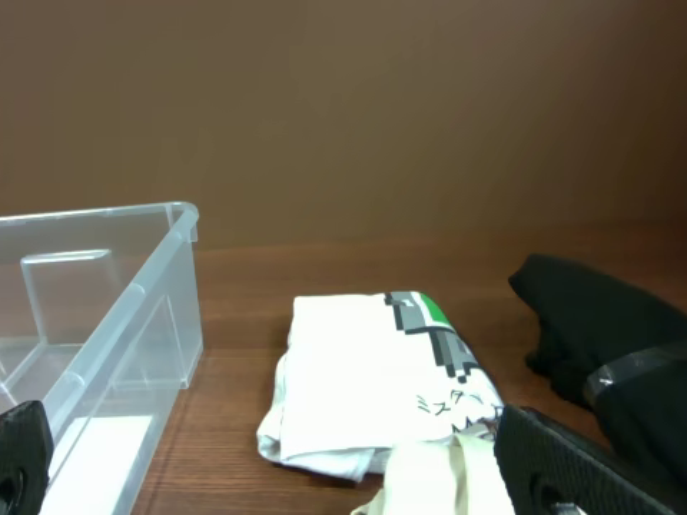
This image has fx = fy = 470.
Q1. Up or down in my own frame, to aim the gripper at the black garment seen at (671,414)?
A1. Down.

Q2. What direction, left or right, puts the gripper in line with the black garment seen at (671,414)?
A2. Right.

